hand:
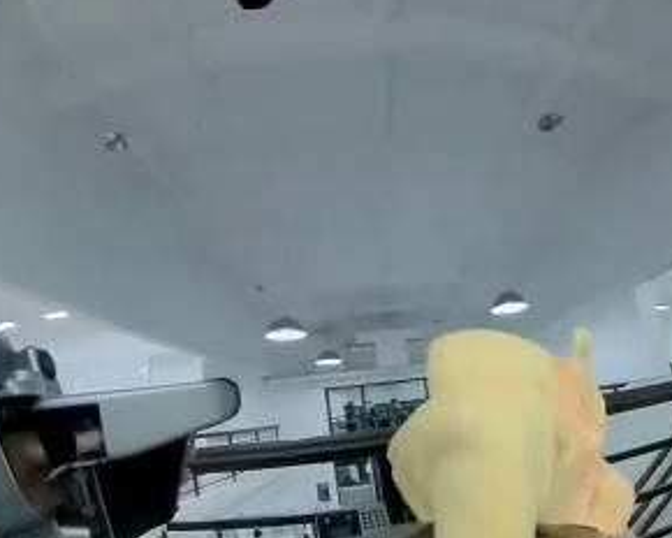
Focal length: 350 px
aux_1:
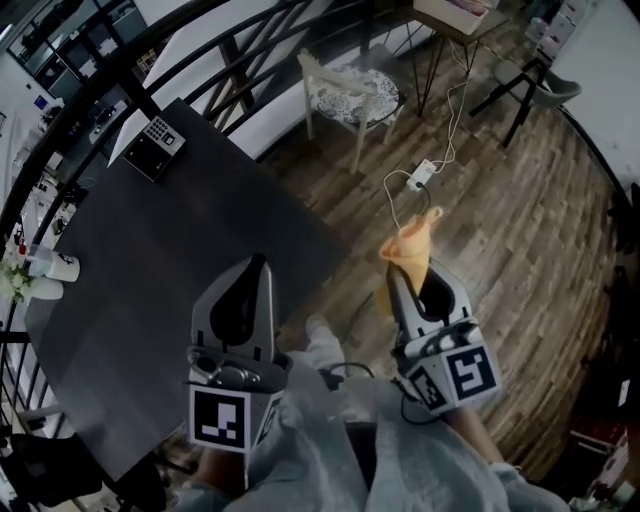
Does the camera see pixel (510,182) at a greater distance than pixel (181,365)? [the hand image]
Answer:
no
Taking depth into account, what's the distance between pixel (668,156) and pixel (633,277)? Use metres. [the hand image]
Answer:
distance from pixel (668,156) to pixel (633,277) is roughly 1.38 m
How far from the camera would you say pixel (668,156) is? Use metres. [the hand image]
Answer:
The camera is separated from pixel (668,156) by 2.33 m.
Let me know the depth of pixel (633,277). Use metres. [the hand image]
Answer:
Along the camera's viewing axis, pixel (633,277) is 2.90 m out.
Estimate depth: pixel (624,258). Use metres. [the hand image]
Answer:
In camera coordinates, pixel (624,258) has a depth of 3.05 m.
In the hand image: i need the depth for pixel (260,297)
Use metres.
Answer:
The z-distance from the camera to pixel (260,297) is 6.44 m.
